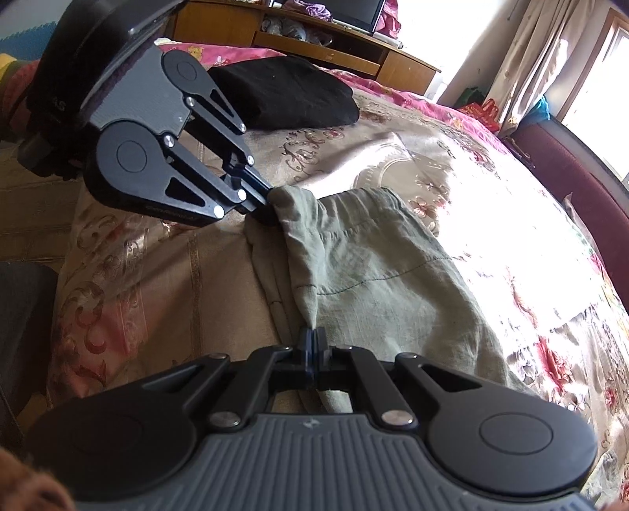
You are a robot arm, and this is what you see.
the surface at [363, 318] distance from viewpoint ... 16.8 centimeters
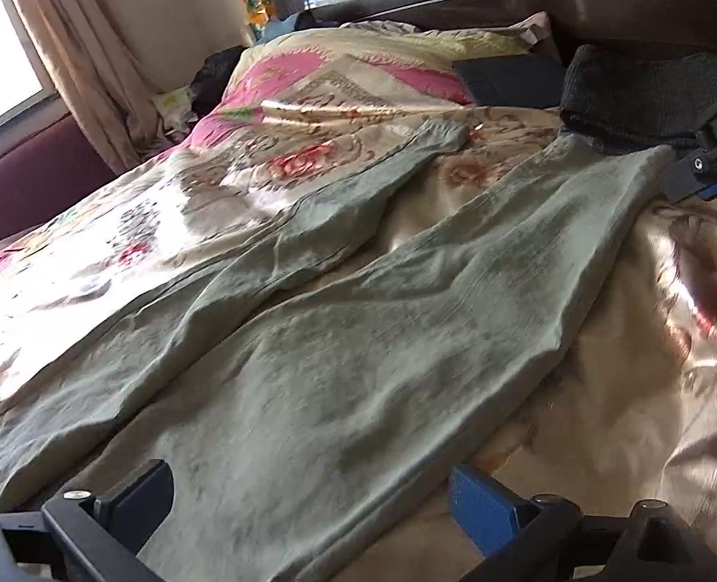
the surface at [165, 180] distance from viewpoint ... 79.3 centimeters
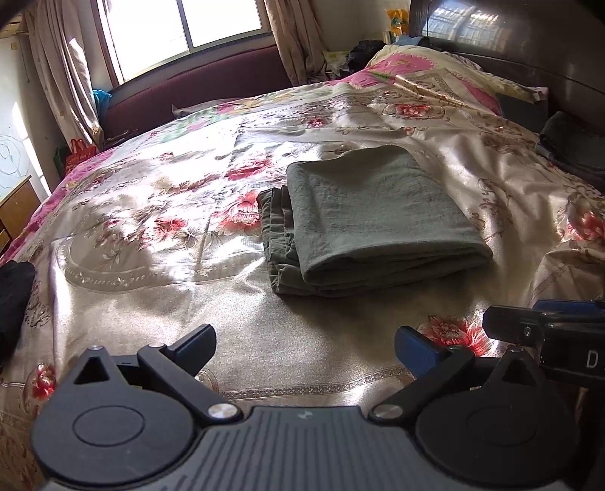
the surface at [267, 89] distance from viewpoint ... 186.7 centimeters
